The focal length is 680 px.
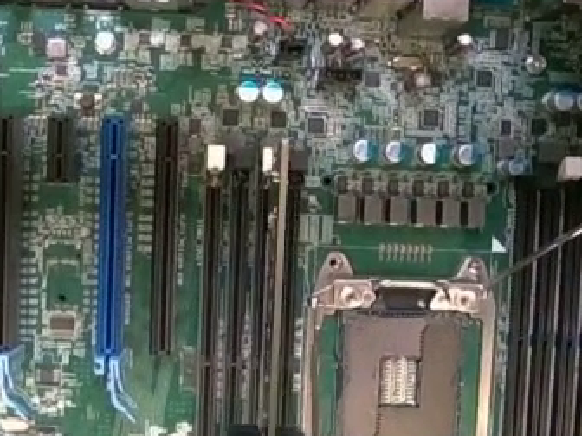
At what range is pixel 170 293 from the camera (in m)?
0.255

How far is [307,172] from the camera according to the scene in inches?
10.64

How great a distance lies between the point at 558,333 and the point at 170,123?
0.176 metres

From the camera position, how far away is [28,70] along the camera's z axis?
253mm

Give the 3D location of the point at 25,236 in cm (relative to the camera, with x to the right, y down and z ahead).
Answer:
(-10.3, 0.7, 25.5)

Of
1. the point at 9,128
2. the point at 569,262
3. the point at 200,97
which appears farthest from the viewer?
the point at 569,262

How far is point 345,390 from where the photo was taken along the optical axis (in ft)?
0.898

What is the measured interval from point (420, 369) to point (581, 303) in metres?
0.071

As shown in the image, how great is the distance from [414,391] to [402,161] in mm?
92

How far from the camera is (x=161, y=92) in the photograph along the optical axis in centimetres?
26.1

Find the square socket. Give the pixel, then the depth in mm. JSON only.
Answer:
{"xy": [395, 379], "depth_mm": 277}

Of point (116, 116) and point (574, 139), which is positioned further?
point (574, 139)

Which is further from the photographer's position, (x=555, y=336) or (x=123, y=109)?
(x=555, y=336)

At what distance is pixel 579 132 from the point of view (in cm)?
28.8

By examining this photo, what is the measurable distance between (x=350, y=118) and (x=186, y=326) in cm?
10.4

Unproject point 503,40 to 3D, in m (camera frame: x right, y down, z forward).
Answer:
(0.083, -0.070, 0.281)

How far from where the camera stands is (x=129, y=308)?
0.856 feet

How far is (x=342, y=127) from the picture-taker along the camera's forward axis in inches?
10.72
